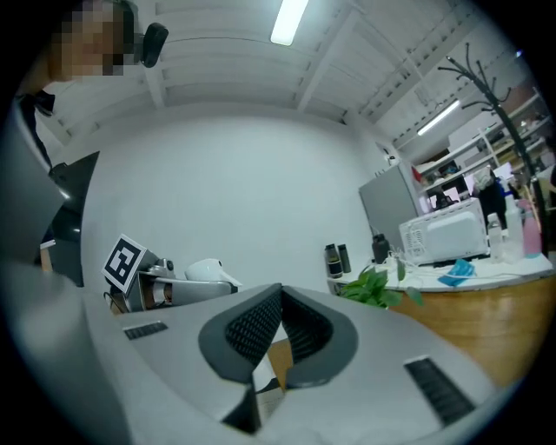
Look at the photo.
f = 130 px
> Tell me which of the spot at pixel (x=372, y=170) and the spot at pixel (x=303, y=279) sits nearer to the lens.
spot at pixel (x=303, y=279)
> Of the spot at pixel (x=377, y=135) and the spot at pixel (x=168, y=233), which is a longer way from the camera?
spot at pixel (x=377, y=135)
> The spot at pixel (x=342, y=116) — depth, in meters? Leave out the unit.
1.717
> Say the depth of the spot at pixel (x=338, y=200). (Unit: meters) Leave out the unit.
1.153
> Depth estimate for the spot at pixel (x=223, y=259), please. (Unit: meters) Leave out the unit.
0.750
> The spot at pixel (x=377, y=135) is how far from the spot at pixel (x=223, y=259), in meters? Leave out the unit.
2.561
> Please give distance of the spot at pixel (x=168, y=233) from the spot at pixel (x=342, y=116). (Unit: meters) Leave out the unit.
2.718
